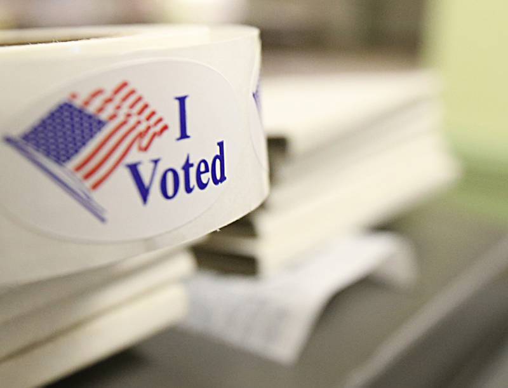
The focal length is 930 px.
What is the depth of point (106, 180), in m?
0.203
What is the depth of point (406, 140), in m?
0.439
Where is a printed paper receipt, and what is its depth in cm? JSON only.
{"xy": [292, 294], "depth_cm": 34.3}
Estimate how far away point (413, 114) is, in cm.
43.7
